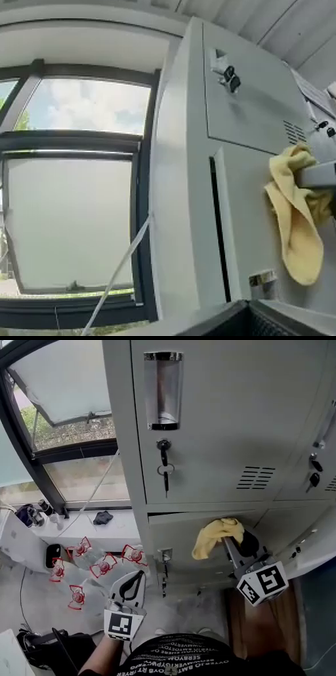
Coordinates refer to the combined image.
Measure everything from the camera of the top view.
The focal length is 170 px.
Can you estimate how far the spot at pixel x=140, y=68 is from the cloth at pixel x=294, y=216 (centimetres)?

That's roughly 159.8 cm.

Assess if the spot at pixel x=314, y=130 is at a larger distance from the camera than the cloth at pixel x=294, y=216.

yes

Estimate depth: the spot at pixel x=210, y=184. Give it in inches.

It's about 8.1 in away.

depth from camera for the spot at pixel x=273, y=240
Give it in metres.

About 0.161 m.

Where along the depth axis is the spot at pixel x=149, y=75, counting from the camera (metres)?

Looks like 1.464 m.

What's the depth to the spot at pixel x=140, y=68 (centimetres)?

It's 145.1 cm away.

